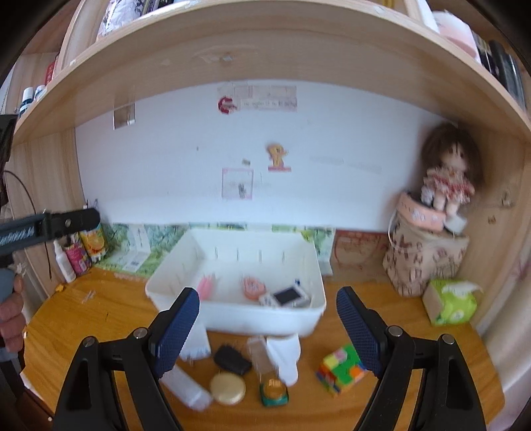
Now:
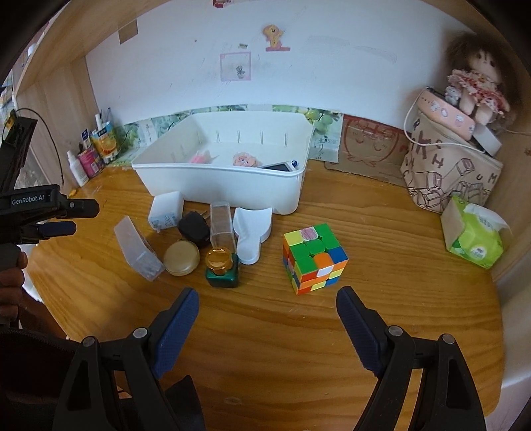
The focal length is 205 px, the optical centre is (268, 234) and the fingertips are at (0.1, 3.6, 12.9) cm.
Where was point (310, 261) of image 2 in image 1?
[348, 375]
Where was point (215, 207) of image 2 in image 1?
[252, 344]
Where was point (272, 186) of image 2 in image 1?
[298, 321]
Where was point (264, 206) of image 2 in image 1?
[290, 334]
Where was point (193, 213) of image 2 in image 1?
[225, 346]
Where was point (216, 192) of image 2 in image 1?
[242, 326]
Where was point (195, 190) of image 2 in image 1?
[221, 324]
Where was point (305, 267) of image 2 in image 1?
[345, 380]
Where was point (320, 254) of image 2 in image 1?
[352, 368]
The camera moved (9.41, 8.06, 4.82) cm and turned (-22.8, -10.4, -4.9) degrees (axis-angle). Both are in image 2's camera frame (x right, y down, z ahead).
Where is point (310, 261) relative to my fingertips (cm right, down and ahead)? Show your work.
In image 1: (348, 375)
Lens distortion: too large to triangulate
Depth by eye ≈ 20.2 cm
Right of the camera = (x - centre x) * depth / focal length = (310 - 268) * 20.2 / 205 = 4.1 cm
Down from the camera = (y - centre y) * depth / focal length = (261 - 234) * 20.2 / 205 = 2.7 cm
Offset = (right, down, depth) - fingertips = (4.1, 2.7, 20.2) - (0.1, 3.6, 12.9) = (4.0, -0.9, 7.3) cm
Between the fingers? no
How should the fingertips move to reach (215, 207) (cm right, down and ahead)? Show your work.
In image 1: (252, 344)
Lens distortion: large, but it mostly cancels out here
With the camera's turn undone = (252, 344) rotated by (22.8, 10.4, 4.9) degrees = (284, 253)
Shift in x = 284 - 215 = 69 px
Pixels from centre = 284 - 268 = 16 px
Depth = (focal length * move right - pixels from centre * move ahead) / shift = (205 * 9.41 - 16 * 4.82) / 69 = (1929.05 - 77.12) / 69 = 1851.93 / 69 = 26.8 cm
Right of the camera ≈ -7.1 cm
Down from the camera ≈ -3.6 cm
Offset = (right, down, depth) - fingertips = (-7.1, -3.6, 26.8) - (0.1, 3.6, 12.9) = (-7.2, -7.2, 13.9) cm
Between the fingers? no
